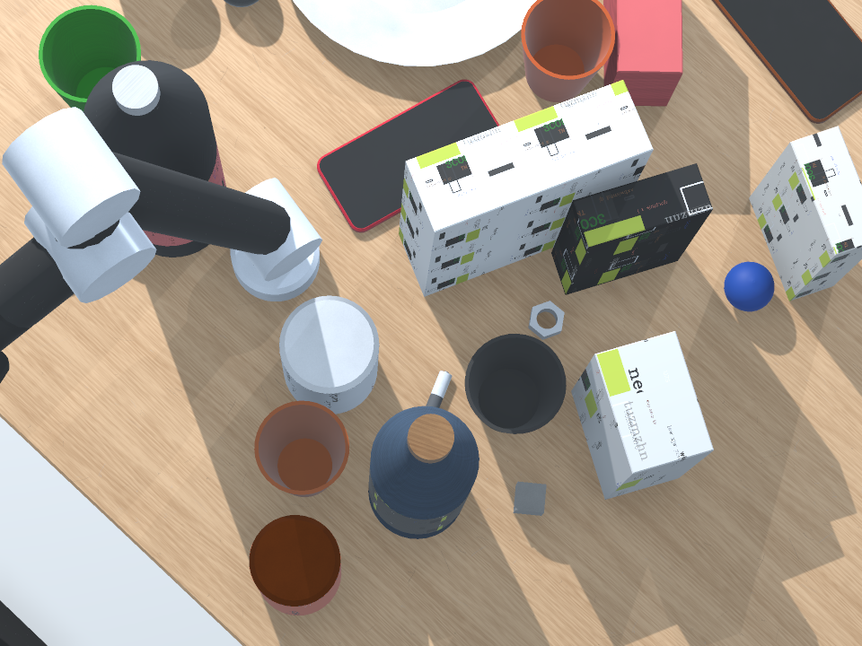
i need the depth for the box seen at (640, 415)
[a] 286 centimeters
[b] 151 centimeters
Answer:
[b] 151 centimeters
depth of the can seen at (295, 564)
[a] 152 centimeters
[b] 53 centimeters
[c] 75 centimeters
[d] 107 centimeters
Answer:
[a] 152 centimeters
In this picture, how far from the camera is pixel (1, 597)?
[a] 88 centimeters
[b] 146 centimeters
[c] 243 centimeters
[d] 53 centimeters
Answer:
[c] 243 centimeters
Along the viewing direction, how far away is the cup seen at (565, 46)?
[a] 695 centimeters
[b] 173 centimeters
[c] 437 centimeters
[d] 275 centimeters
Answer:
[b] 173 centimeters
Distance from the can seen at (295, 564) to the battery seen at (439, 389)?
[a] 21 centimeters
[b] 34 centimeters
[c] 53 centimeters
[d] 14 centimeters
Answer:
[a] 21 centimeters
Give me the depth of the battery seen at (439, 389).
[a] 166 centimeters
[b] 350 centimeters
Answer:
[a] 166 centimeters
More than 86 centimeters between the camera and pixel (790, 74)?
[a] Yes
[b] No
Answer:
[a] Yes
